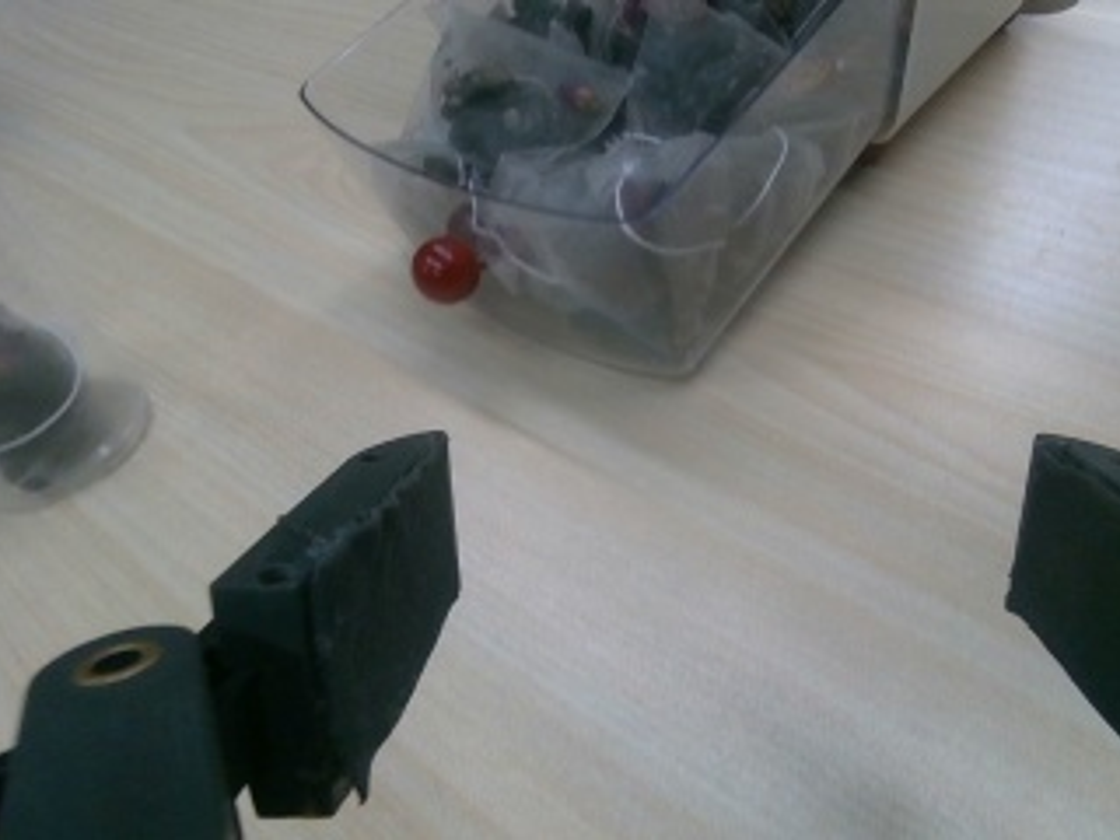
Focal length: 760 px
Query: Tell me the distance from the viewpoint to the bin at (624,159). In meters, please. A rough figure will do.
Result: 0.18m
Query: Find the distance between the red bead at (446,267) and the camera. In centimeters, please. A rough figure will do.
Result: 19cm
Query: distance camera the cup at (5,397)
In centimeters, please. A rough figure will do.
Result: 18cm
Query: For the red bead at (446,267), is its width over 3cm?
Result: no
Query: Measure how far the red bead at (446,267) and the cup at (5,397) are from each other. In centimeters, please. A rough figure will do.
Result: 11cm
